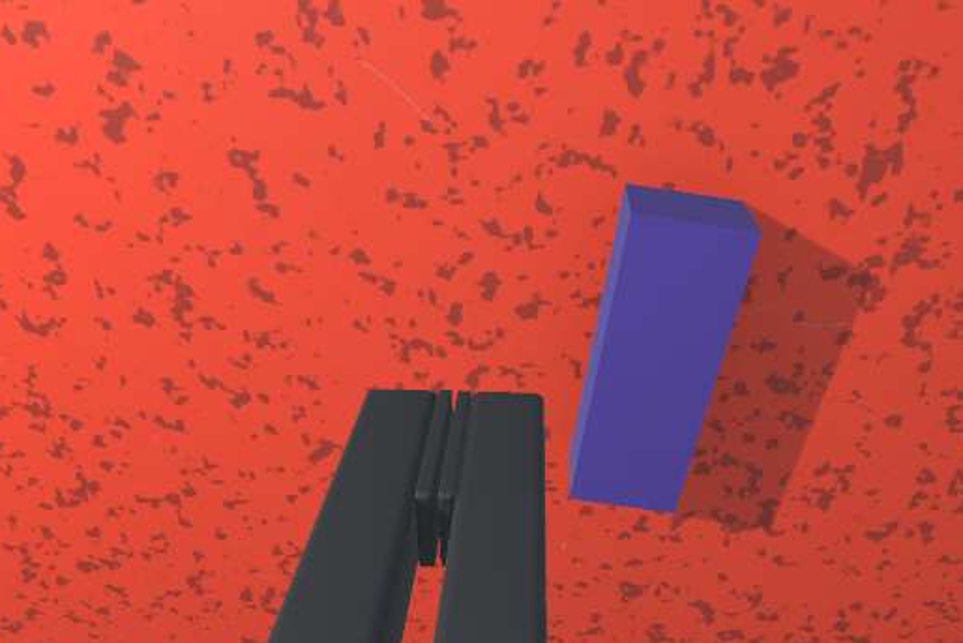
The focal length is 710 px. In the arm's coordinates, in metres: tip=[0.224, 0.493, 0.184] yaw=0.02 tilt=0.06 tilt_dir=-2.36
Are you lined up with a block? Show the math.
Block: at (658, 343)
Spot straight below the gripper: (508, 201)
Gap right in the picture: about 0.038 m
Gap up in the picture: about -0.028 m
Picture right, in the arm's axes = (cos(yaw), sin(yaw)) = (cos(0.02), sin(0.02)) = (1.000, 0.020)
Picture up, in the arm's axes = (-sin(yaw), cos(yaw)) = (-0.020, 1.000)
Move = gap right * picture right + gap up * picture up = 0.038 * (1.000, 0.020) + (-0.028) * (-0.020, 1.000) = (0.039, -0.027) m
Target = tip + move = (0.224, 0.493) + (0.039, -0.027) = (0.263, 0.466) m
Distance to move = sqrt(0.039^2 + (-0.027)^2) = 0.047 m
Lined up (within 0.02 m)? 0.047 >= 0.02, so no
